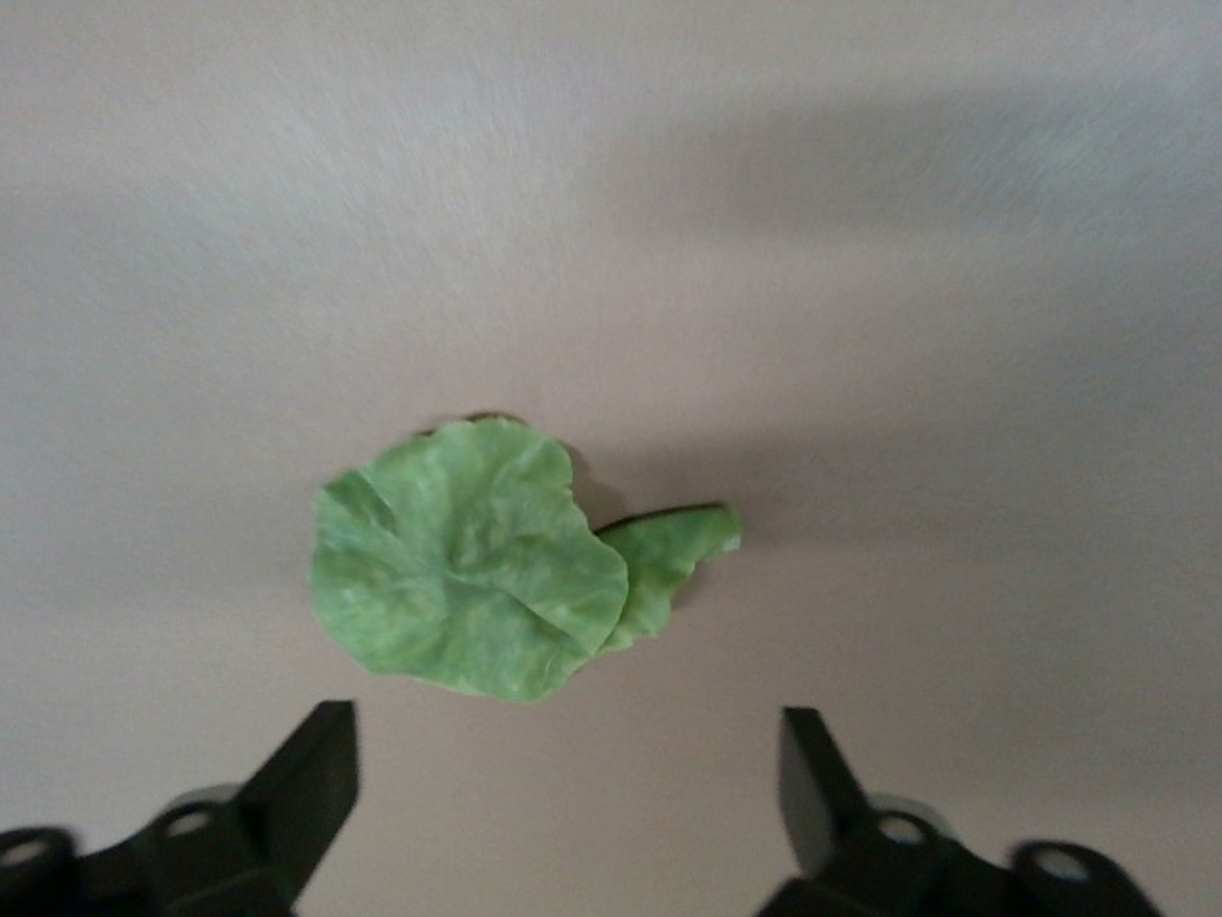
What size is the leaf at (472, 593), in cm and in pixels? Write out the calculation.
Physical size ~ 10.3 cm
Opposite edges: (395, 448), (530, 700)
Size in pixels = sqrt((530 - 395)**2 + (700 - 448)**2) = 286 px
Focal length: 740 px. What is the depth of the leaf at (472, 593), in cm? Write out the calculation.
Distance from the camera = focal length * physical size / size in pixels = 740 * 10.3 / 286 = 26.7 cm
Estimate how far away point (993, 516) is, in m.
0.241
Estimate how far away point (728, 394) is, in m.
0.233
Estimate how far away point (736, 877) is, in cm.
30.6
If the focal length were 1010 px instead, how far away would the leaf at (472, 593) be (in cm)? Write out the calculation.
Distance from the camera = focal length * physical size / size in pixels = 1010 * 10.3 / 286 = 36.4 cm
